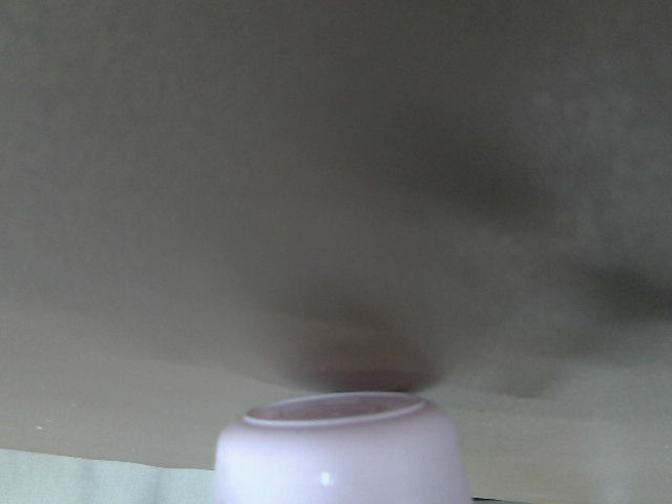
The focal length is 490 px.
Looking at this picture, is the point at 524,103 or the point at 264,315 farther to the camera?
the point at 264,315

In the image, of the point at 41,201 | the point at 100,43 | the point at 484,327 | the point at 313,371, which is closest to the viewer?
the point at 100,43

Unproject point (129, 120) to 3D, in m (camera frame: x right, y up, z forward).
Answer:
(-0.020, 0.013, 0.046)

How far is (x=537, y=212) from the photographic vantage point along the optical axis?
0.054 m

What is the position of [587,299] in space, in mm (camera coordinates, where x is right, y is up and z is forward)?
(37, -7, 73)

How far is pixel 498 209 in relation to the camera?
0.055 meters

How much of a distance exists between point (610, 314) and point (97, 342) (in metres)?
0.107

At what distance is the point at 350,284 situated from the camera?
0.244 ft

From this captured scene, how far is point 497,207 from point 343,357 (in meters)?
0.064

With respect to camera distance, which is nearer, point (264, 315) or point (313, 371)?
point (264, 315)

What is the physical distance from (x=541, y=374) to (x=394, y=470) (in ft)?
0.128

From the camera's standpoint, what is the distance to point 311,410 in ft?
0.406

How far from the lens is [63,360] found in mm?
132

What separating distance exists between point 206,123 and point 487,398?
0.115 metres

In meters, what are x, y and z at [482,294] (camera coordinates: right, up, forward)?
(0.022, -0.006, 0.074)

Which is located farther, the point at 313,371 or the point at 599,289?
the point at 313,371

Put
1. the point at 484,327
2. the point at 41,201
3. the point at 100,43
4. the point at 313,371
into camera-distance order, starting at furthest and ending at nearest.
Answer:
the point at 313,371
the point at 484,327
the point at 41,201
the point at 100,43

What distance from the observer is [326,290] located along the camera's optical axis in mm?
77

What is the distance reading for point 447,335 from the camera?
9.1 cm

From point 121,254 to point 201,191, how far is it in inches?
0.93

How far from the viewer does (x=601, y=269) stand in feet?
0.210

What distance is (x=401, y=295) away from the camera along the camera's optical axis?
0.251ft
